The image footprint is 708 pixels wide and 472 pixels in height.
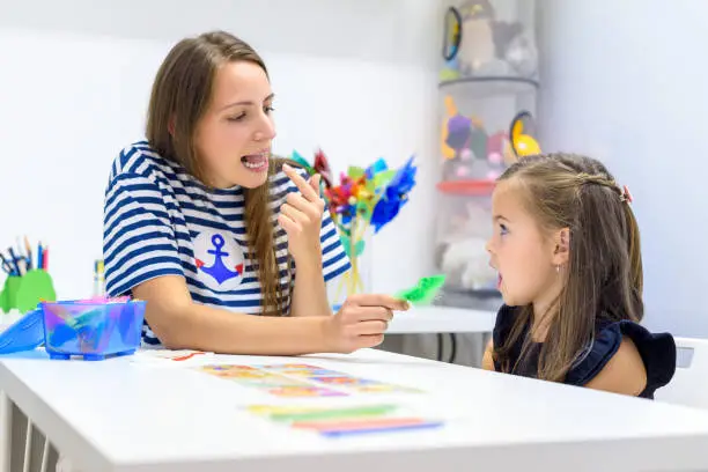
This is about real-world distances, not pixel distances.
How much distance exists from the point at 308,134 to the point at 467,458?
2.11 m

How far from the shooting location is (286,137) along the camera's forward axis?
2.58 m

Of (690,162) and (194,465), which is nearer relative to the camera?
(194,465)

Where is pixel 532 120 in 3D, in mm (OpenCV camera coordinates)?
(488, -314, 2566)

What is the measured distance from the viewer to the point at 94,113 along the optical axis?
2379 mm

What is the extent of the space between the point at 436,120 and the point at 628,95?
586 millimetres

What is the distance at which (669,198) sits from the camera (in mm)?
2248

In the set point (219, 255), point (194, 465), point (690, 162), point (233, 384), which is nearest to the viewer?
point (194, 465)

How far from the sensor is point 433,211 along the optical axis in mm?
2738

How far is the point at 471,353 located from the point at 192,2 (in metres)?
1.16

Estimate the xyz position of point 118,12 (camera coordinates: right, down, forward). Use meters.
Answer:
(-0.60, -0.57, 2.40)

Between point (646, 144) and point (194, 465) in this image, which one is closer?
point (194, 465)

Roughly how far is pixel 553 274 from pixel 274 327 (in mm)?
407

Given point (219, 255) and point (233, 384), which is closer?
point (233, 384)

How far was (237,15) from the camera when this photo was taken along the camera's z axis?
2525 millimetres

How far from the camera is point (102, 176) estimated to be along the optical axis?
2385 millimetres

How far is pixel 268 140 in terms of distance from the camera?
1458 mm

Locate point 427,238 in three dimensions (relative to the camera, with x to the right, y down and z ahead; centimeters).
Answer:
(21, 1, 273)

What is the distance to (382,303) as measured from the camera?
1124 millimetres

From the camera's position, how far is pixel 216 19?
249 cm

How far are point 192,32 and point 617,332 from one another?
1627 mm

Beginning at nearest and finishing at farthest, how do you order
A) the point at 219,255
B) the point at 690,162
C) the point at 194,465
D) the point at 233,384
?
the point at 194,465, the point at 233,384, the point at 219,255, the point at 690,162

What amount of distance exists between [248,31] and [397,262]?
77cm
